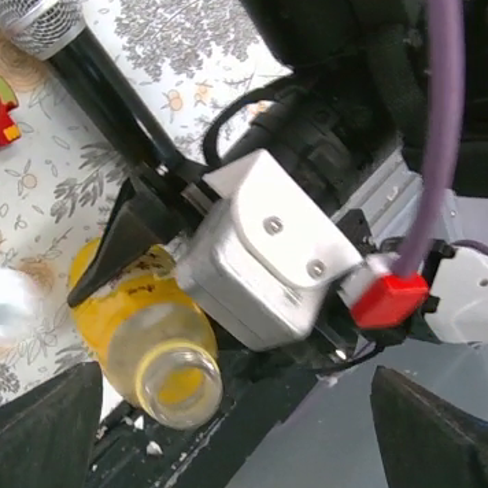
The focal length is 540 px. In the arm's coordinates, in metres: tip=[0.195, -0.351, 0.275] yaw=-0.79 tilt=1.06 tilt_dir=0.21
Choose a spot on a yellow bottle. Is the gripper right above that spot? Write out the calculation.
Yellow bottle: at (150, 336)
Going straight down, the gripper lands at: (136, 359)
Offset right in the picture ≈ 0.013 m
Offset up in the picture ≈ 0.007 m
Picture right, in the arm's axes = (cos(yaw), sin(yaw)) = (cos(-0.79), sin(-0.79)) = (0.704, -0.710)
Picture up, in the arm's axes = (-sin(yaw), cos(yaw)) = (0.710, 0.704)
Move = offset right · picture right + offset up · picture up = 0.013 · (0.704, -0.710) + 0.007 · (0.710, 0.704) = (0.014, -0.004) m
Goal = tip + move = (0.195, -0.351) + (0.014, -0.004) = (0.209, -0.355) m
Distance to move = √(0.014² + (-0.004)²) = 0.015 m
Lined up (within 0.02 m)? 0.015 < 0.02, so yes
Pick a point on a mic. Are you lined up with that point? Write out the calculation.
Mic: at (37, 13)
Going straight down, the gripper lands at: (136, 359)
Offset right in the picture ≈ 0.025 m (measured in the arm's xy plane; from this camera angle, the point appears left of the landing spot)
Offset up in the picture ≈ 0.177 m
Picture right, in the arm's axes = (cos(yaw), sin(yaw)) = (cos(-0.79), sin(-0.79)) = (0.704, -0.710)
Picture up, in the arm's axes = (-sin(yaw), cos(yaw)) = (0.710, 0.704)
Move = offset right · picture right + offset up · picture up = 0.025 · (0.704, -0.710) + 0.177 · (0.710, 0.704) = (0.143, 0.107) m
Goal = tip + move = (0.195, -0.351) + (0.143, 0.107) = (0.338, -0.244) m
Distance to move = √(0.143² + 0.107²) = 0.179 m
Lined up (within 0.02 m)? 0.179 ≥ 0.02, so no
